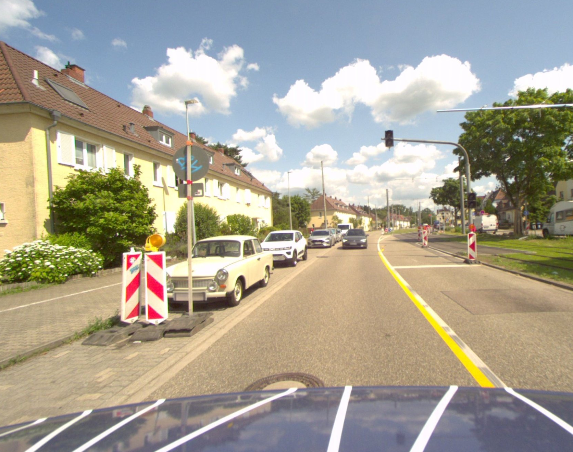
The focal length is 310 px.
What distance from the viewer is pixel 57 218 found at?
46.6ft

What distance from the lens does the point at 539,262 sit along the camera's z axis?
428 inches

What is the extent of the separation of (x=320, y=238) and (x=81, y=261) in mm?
14996

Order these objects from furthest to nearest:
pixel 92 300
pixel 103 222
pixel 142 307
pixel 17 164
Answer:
pixel 17 164
pixel 103 222
pixel 92 300
pixel 142 307

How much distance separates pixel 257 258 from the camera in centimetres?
867

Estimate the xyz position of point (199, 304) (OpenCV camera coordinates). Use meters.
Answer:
(-1.51, 1.47, 6.23)

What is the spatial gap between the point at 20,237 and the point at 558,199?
5292 cm

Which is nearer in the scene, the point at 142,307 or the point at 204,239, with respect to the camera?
the point at 142,307

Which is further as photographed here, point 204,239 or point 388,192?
point 388,192

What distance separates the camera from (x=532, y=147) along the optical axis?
2137 centimetres

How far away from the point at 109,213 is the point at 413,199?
62010 millimetres

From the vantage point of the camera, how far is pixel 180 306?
20.1 feet

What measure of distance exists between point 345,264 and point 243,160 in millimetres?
33198

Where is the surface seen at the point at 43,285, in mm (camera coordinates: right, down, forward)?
(-6727, 1728, 10576)

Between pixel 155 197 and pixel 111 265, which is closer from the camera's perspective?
pixel 111 265

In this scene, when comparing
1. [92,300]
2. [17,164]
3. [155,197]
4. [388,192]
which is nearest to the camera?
[92,300]

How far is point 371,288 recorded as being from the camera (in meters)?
8.21

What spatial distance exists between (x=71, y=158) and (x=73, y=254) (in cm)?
521

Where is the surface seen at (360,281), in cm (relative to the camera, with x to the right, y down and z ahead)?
(236, 174, 937)

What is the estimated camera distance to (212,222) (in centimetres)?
2169

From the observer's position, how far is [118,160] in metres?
17.4

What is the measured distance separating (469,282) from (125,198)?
12764 millimetres

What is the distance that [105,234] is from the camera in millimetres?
13252
